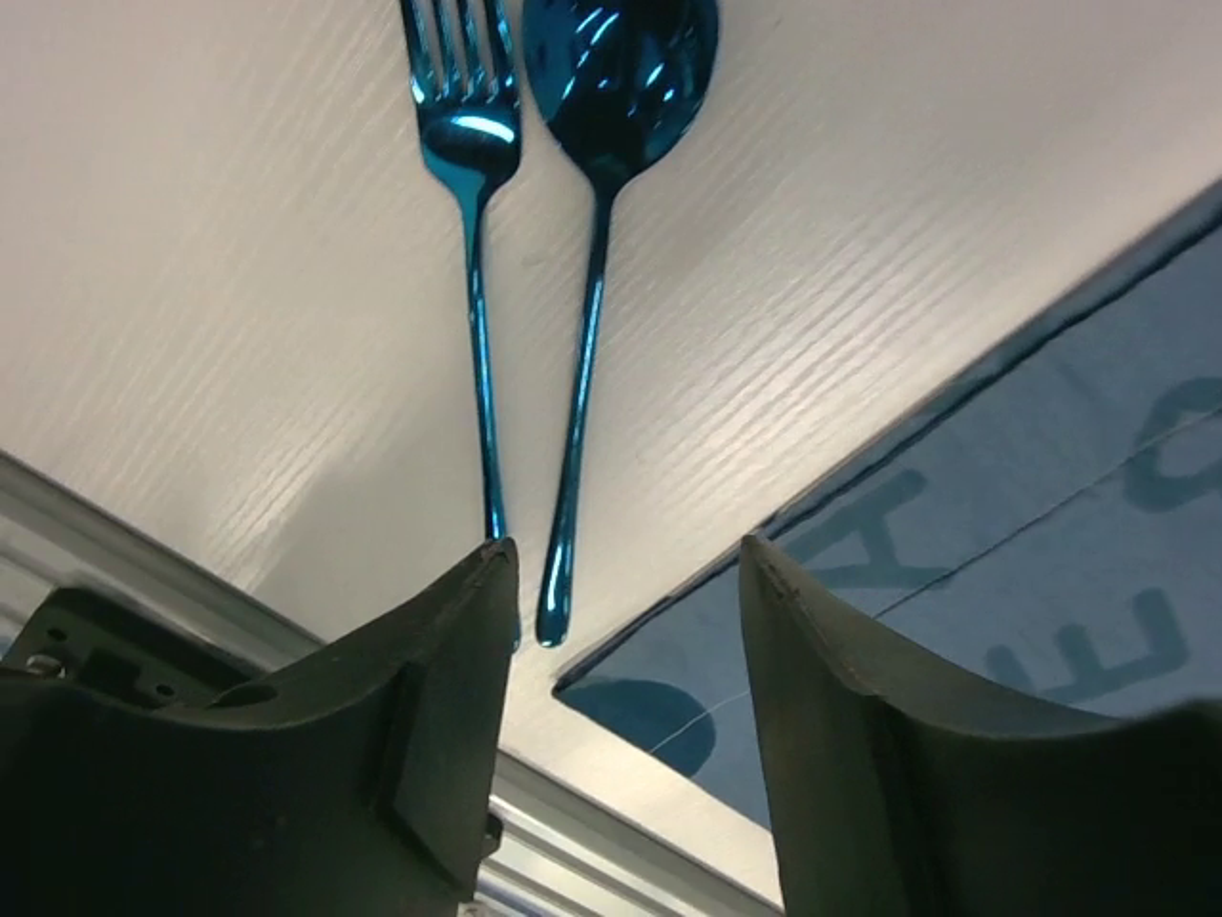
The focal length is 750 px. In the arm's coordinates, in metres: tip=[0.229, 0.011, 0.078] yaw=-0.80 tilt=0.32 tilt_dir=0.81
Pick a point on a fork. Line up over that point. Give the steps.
Fork: at (468, 113)
Going straight down, the gripper lands at: (631, 400)
Offset right in the picture ~ -0.036 m
Offset up in the picture ~ 0.074 m
Picture right, in the arm's axes = (cos(yaw), sin(yaw)) = (cos(-0.80), sin(-0.80)) = (0.697, -0.717)
Picture up, in the arm's axes = (-sin(yaw), cos(yaw)) = (0.717, 0.697)
Move = offset right * picture right + offset up * picture up = -0.036 * (0.697, -0.717) + 0.074 * (0.717, 0.697) = (0.028, 0.077) m
Goal = tip + move = (0.229, 0.011) + (0.028, 0.077) = (0.257, 0.088) m
Distance to move = sqrt(0.028**2 + 0.077**2) = 0.082 m
Lined up before the move (within 0.02 m)? 0.082 >= 0.02, so no
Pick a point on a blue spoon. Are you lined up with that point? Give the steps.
Blue spoon: at (617, 67)
Going straight down, the gripper lands at: (631, 400)
Offset right in the picture ~ -0.002 m
Offset up in the picture ~ 0.083 m
Picture right, in the arm's axes = (cos(yaw), sin(yaw)) = (cos(-0.80), sin(-0.80)) = (0.697, -0.717)
Picture up, in the arm's axes = (-sin(yaw), cos(yaw)) = (0.717, 0.697)
Move = offset right * picture right + offset up * picture up = -0.002 * (0.697, -0.717) + 0.083 * (0.717, 0.697) = (0.058, 0.059) m
Goal = tip + move = (0.229, 0.011) + (0.058, 0.059) = (0.287, 0.070) m
Distance to move = sqrt(0.058**2 + 0.059**2) = 0.083 m
Lined up (within 0.02 m)? 0.083 >= 0.02, so no
